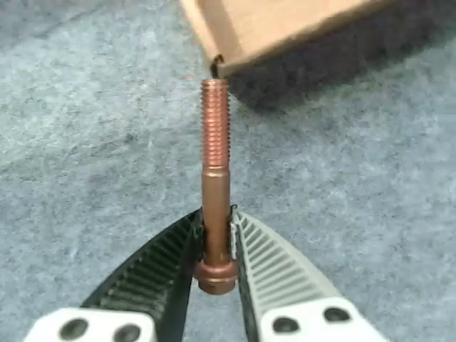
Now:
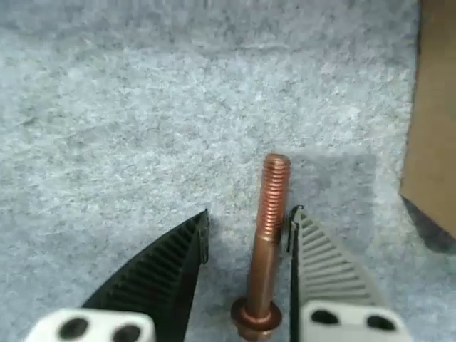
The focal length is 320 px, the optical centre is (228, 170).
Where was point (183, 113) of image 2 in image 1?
[47, 82]
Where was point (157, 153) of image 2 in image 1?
[41, 116]
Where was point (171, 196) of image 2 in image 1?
[61, 144]
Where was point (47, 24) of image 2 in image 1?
out of view
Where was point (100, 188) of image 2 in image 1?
[13, 157]
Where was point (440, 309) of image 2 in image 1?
[304, 164]
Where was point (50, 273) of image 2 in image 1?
[1, 240]
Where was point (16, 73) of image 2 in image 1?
out of view
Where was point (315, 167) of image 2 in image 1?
[149, 85]
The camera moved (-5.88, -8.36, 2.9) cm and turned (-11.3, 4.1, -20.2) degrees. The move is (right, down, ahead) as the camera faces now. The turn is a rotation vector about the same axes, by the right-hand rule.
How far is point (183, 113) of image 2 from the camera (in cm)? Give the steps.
Match in image 1: (47, 82)
Lens distortion: small
Corrected for the turn = (47, 82) rotated by (11.3, -4.1, 20.2) degrees = (56, -68)
Parallax in y = -68 - 113 = -181 px
Pixels from centre = -68 - 170 = -238 px
Depth = (focal length × move down - pixels from centre × move ahead) / parallax = (320 × (-8.36) - (-238) × 2.9) / (-181) = (-2675.2 - (-690.2)) / (-181) = -1985 / (-181) = 11.0 cm
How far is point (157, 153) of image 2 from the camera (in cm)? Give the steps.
Match in image 1: (41, 116)
Lens distortion: small
Corrected for the turn = (41, 116) rotated by (11.3, -4.1, 20.2) degrees = (39, -30)
Parallax in y = -30 - 153 = -183 px
Pixels from centre = -30 - 170 = -200 px
Depth = (focal length × move down - pixels from centre × move ahead) / parallax = (320 × (-8.36) - (-200) × 2.9) / (-183) = (-2675.2 - (-580)) / (-183) = -2095.2 / (-183) = 11.4 cm
